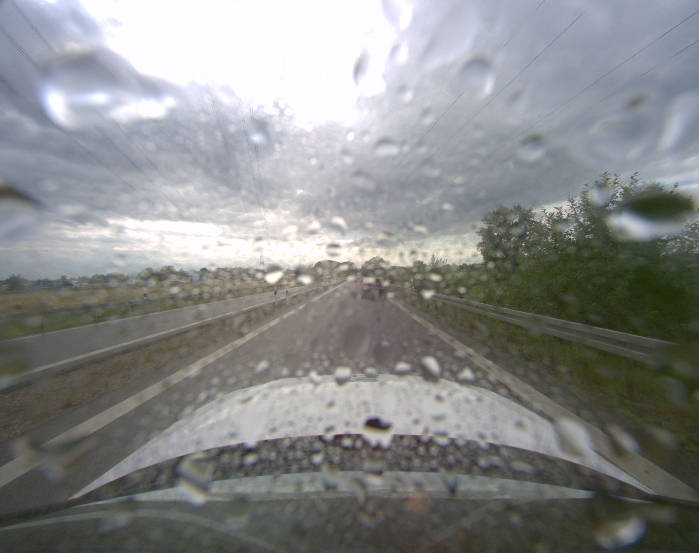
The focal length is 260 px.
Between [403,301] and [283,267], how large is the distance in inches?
291

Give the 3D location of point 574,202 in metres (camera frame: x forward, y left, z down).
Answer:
(6.50, -5.48, -1.76)

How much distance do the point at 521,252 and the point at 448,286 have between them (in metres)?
8.22

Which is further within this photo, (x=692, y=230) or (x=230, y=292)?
(x=230, y=292)

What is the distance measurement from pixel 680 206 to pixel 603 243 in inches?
73.6

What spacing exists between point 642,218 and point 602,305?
6.76 feet

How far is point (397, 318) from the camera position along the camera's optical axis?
9381mm

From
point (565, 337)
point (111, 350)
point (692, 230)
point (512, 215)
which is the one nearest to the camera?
point (565, 337)

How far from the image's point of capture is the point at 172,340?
22.9 ft

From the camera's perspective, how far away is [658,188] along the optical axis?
567 cm

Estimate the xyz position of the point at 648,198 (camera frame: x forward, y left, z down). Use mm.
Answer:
(6247, -7020, -1809)

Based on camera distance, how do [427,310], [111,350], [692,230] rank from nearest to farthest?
1. [692,230]
2. [111,350]
3. [427,310]

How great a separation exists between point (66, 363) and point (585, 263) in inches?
445

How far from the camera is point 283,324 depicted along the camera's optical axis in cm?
852

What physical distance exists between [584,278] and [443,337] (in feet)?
11.2

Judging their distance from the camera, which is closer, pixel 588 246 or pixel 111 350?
pixel 111 350

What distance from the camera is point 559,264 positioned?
6631mm

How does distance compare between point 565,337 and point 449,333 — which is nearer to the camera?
point 565,337

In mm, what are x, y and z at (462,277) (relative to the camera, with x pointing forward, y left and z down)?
(15883, -6547, 163)

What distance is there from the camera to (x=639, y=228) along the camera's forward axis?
254 inches

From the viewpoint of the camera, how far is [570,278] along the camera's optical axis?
603cm

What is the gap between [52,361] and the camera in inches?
205

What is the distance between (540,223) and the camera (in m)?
7.75
